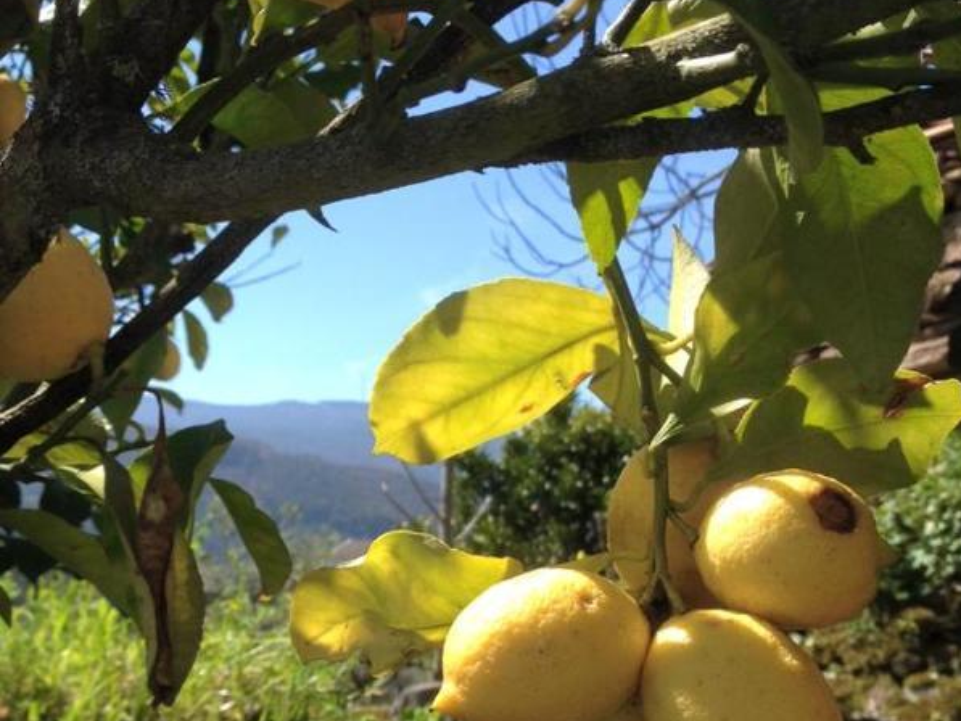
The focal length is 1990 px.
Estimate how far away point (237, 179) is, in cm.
57.8
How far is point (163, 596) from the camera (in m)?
0.752
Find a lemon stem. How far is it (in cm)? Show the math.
Location: (652, 427)
Edges: (617, 256), (672, 610)
Span in pixels = √((672 − 617)² + (610 − 256)²) = 358 px
Physical span ≈ 12.5 cm
Depth = focal length × physical span ÷ span in pixels = 1990 × 12.5 ÷ 358 = 69.5 cm
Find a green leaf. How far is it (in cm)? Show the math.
Location: (866, 248)
Edges: (863, 380), (879, 135)
Span in pixels = √((879 − 863)² + (380 − 135)²) = 246 px
Physical span ≈ 8.2 cm
Depth = focal length × physical span ÷ span in pixels = 1990 × 8.2 ÷ 246 = 66.3 cm
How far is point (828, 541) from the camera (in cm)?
64.8
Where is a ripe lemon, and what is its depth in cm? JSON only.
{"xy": [744, 720], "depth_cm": 62.8}
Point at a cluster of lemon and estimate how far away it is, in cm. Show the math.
Location: (696, 655)
Edges: (435, 707), (873, 594)
Span in pixels = √((873 − 435)² + (707 − 594)²) = 452 px
Physical span ≈ 14.7 cm
Depth = focal length × physical span ÷ span in pixels = 1990 × 14.7 ÷ 452 = 64.7 cm
